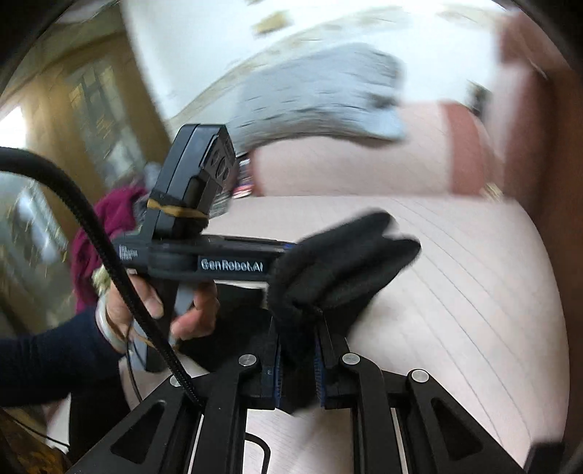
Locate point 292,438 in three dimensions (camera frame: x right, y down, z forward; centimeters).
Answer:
(0.0, 19.5, 18.6)

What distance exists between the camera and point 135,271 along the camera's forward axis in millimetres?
122

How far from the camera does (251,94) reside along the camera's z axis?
0.696 m

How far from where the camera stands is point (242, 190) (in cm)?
85.7

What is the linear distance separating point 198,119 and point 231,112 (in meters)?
0.318

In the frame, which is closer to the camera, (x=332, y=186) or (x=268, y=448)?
(x=268, y=448)

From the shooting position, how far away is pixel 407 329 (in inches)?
9.85

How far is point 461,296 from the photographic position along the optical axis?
247 millimetres

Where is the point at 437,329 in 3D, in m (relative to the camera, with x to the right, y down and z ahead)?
(0.182, 0.090, 0.231)

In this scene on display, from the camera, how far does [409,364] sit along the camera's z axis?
8.42 inches

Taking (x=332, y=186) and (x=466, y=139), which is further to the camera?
(x=332, y=186)

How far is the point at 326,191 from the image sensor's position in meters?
0.658

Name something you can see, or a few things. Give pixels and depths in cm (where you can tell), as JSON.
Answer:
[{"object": "black pants", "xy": [339, 263]}, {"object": "maroon cloth", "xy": [109, 226], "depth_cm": 61.3}, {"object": "grey patterned cloth", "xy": [317, 95], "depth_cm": 49.6}, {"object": "black cable", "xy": [109, 255]}]

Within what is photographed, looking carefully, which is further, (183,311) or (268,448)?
(268,448)

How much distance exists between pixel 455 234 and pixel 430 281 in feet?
0.446

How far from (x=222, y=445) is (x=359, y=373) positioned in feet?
0.158

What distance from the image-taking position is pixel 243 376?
0.068 metres
